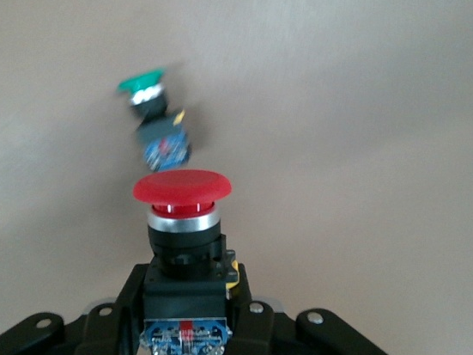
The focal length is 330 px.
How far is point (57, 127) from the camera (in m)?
0.295
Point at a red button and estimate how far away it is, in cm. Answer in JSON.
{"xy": [178, 192], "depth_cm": 12.6}
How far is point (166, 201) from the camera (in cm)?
12.5
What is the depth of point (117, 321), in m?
0.109
